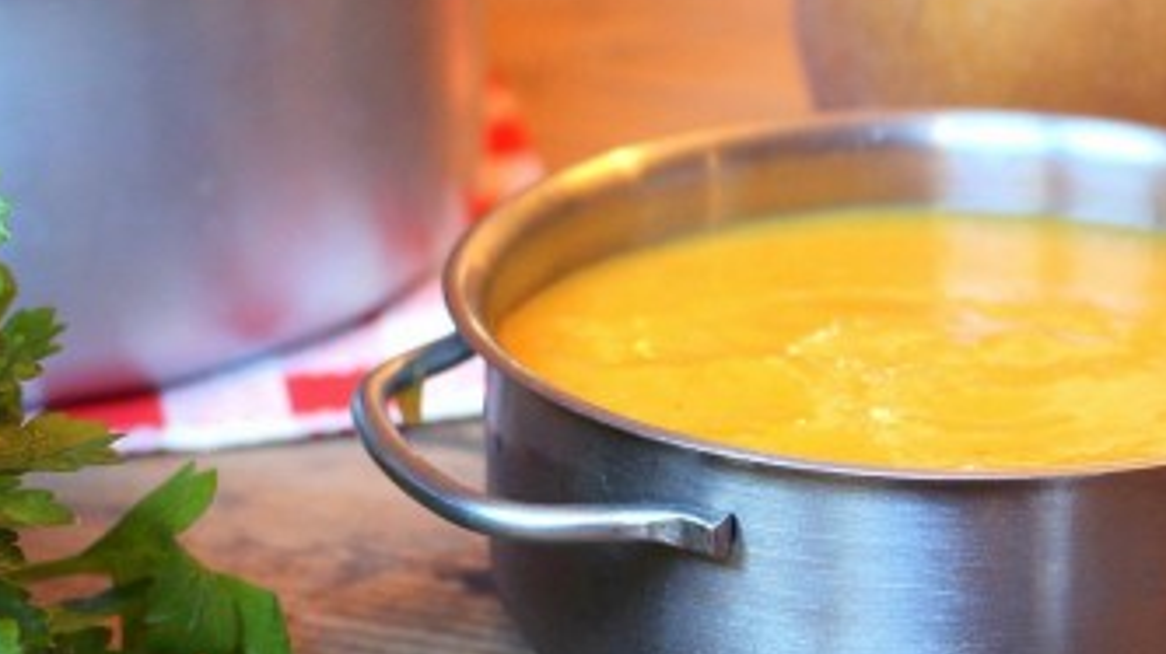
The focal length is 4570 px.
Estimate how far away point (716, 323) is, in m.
0.566
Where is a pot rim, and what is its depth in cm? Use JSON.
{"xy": [968, 131], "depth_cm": 59.8}
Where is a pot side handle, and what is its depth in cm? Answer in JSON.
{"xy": [502, 508], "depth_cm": 50.5}
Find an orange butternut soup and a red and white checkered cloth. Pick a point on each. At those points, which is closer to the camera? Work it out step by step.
Orange butternut soup: at (954, 340), depth ≈ 55.8 cm
Red and white checkered cloth: at (330, 358), depth ≈ 63.1 cm
Compare the depths: 55.8 < 63.1
Closer: orange butternut soup
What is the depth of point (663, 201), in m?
0.593
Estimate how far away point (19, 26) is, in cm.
58.6
